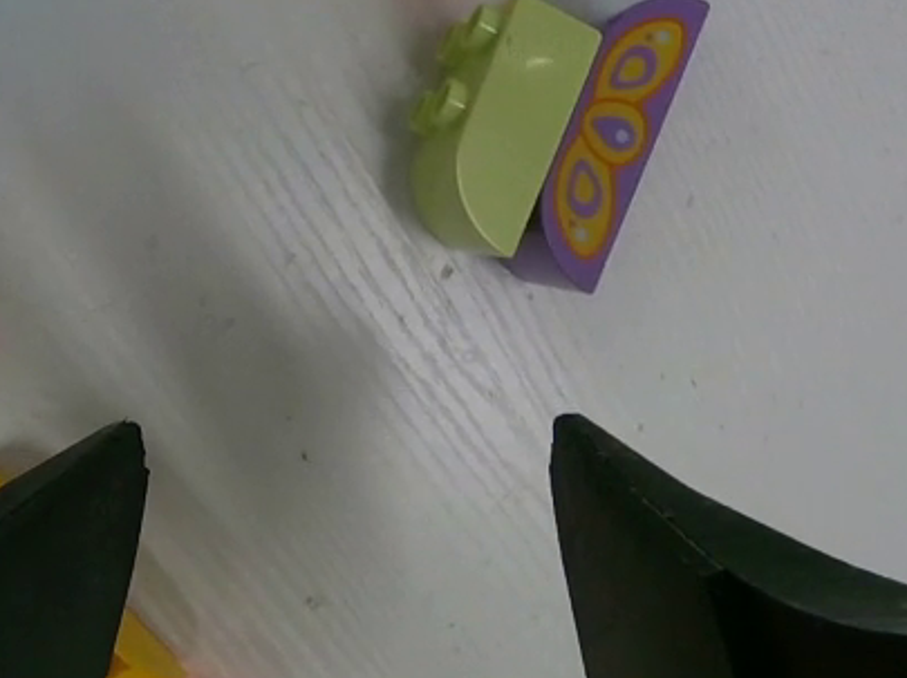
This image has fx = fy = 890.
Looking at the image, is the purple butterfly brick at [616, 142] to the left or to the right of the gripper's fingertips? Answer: right
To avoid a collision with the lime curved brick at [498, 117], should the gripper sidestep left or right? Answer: left
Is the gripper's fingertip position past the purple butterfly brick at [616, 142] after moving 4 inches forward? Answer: Yes.
